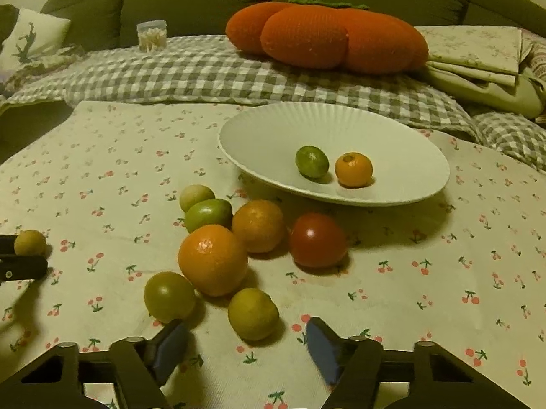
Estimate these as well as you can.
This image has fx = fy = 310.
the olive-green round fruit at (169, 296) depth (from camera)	16 cm.
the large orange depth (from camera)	16 cm.
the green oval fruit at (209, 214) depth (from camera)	21 cm.
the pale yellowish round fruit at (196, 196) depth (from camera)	23 cm.
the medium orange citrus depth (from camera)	20 cm.
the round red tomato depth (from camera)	19 cm.
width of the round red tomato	4 cm.
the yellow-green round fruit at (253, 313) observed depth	15 cm.
